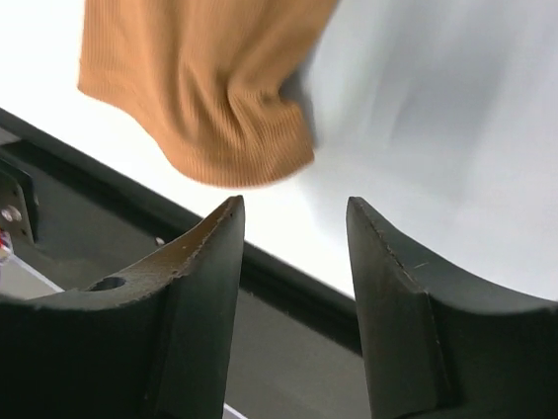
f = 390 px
The range from the camera to the spot at (15,173) is 12.3in.
As far as I can tell, the spot at (487,163) is 5.8in from the camera.
With the spot at (294,307) set to zero depth, the spot at (86,131) sits at 1.9in.
The depth of the spot at (133,347) is 2.3in.
The spot at (486,41) is at a depth of 5.2in.
